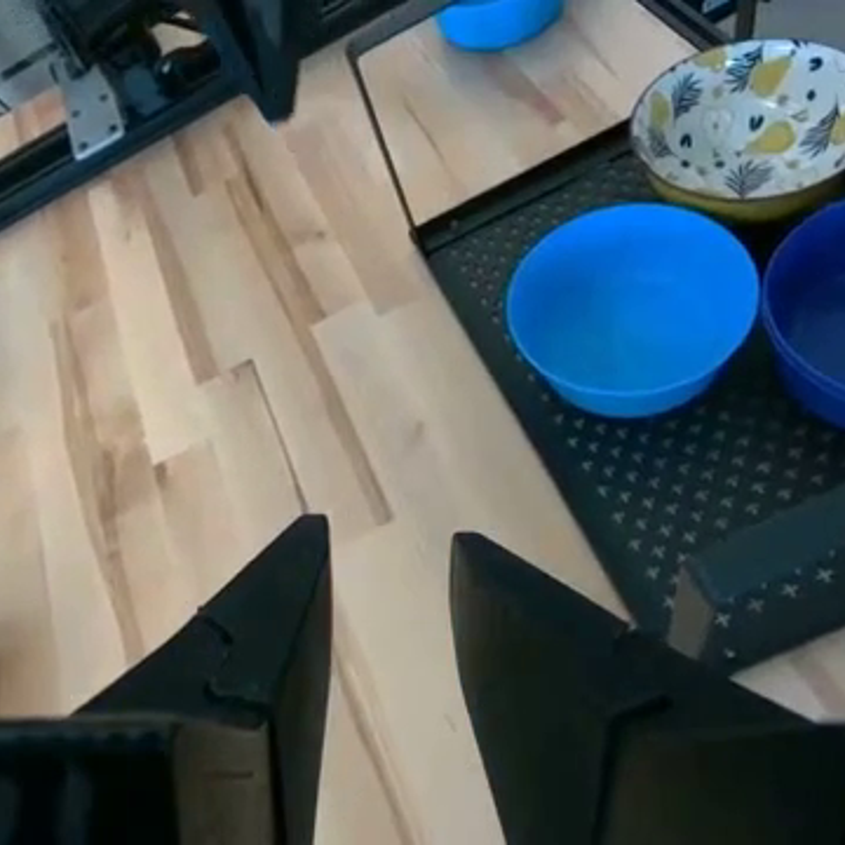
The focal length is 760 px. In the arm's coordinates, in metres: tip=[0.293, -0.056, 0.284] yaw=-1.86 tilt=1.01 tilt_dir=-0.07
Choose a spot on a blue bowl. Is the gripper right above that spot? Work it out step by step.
Blue bowl: pixel (634, 285)
Going straight down, the gripper lands at: (570, 834)
Offset right in the picture ≈ 0.088 m
Offset up in the picture ≈ 0.264 m
Picture right, in the arm's axes = (cos(yaw), sin(yaw)) = (cos(-1.86), sin(-1.86)) = (-0.285, -0.958)
Picture up, in the arm's axes = (-sin(yaw), cos(yaw)) = (0.958, -0.285)
Move = offset right × picture right + offset up × picture up = 0.088 × (-0.285, -0.958) + 0.264 × (0.958, -0.285) = (0.228, -0.160) m
Goal = tip + move = (0.293, -0.056) + (0.228, -0.160) = (0.521, -0.216) m
Length of the move = √(0.228² + (-0.160)²) = 0.279 m
Lined up (within 0.02 m)? 0.279 ≥ 0.02, so no
